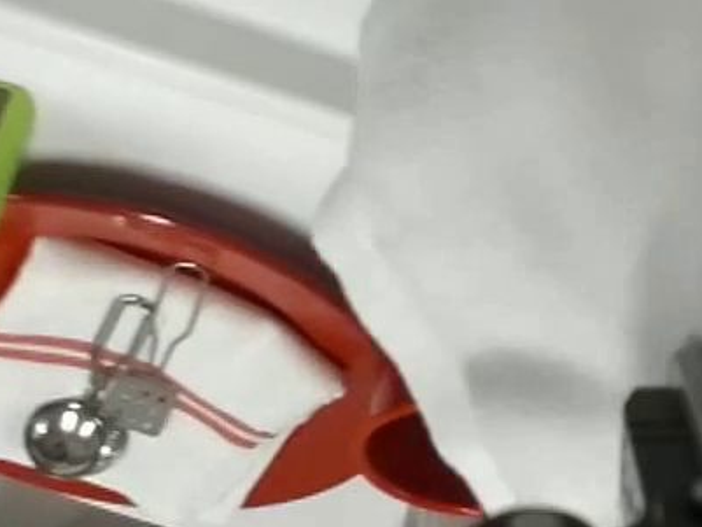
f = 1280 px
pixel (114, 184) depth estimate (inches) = 20.2
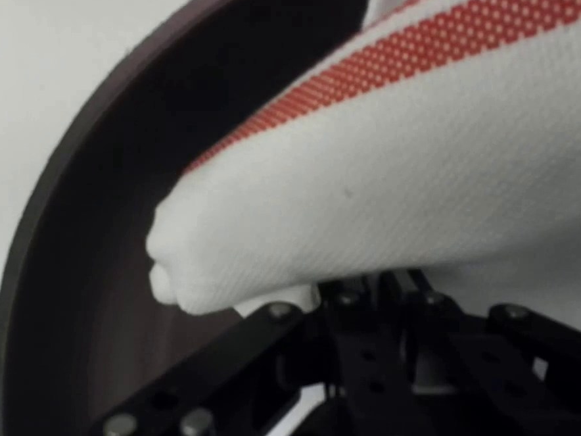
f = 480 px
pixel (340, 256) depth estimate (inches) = 4.9
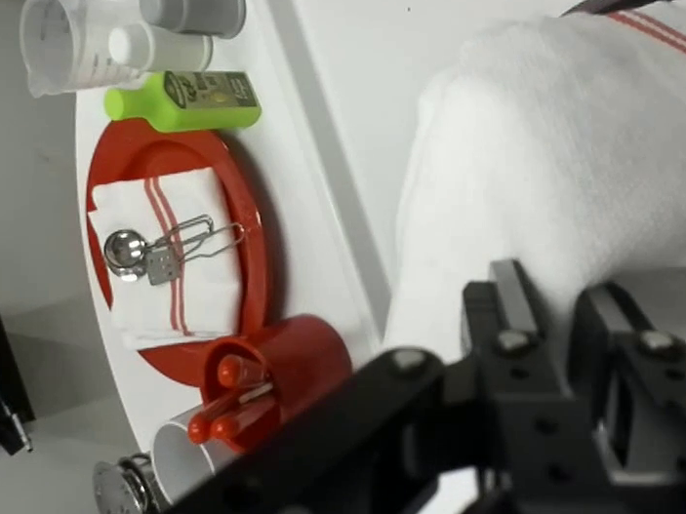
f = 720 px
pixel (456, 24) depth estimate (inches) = 16.9
